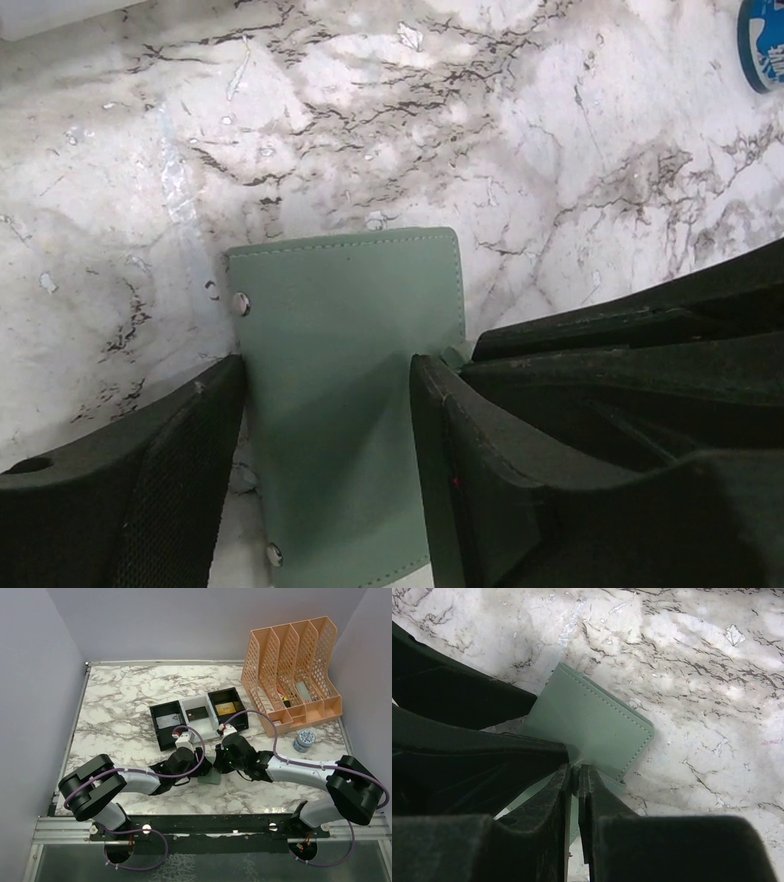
[request] Compute the distance from the fingertips to the card holder @ (x=342, y=369).
[reply] 0.007 meters.
